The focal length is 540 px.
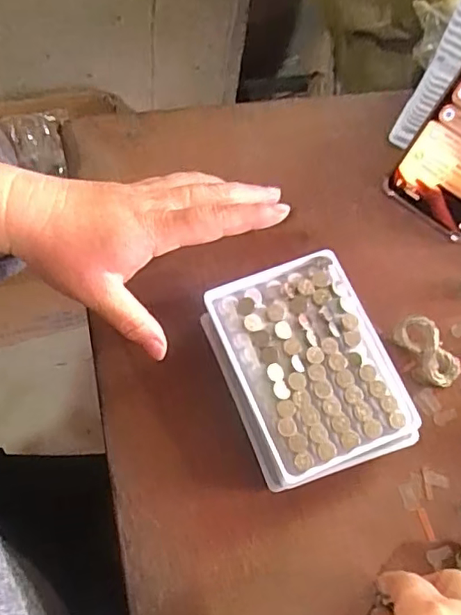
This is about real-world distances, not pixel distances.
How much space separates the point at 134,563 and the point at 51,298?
0.744 metres

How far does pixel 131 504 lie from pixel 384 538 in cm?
16.6

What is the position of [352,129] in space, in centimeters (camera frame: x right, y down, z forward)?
(9.6, -13.6, 48.5)

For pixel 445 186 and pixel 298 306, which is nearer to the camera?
pixel 298 306

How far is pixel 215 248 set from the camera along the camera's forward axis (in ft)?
1.325

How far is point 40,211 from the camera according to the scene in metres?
0.295

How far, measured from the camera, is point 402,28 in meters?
0.571

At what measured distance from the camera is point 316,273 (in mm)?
372

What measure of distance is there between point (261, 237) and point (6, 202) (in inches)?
7.37

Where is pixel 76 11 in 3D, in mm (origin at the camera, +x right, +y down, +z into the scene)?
(-247, -441, 925)

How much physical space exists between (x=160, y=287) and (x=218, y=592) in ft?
0.697

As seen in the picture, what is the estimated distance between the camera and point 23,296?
0.966m

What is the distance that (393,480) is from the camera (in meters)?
0.355

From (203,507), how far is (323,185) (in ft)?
0.874

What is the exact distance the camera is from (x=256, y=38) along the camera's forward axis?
1279 millimetres

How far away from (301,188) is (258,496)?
239mm

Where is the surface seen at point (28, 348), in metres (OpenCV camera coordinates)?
(-0.431, 0.099, 1.120)

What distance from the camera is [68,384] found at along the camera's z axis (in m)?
1.087

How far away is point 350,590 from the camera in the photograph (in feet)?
1.051

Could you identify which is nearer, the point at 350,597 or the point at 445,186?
the point at 350,597
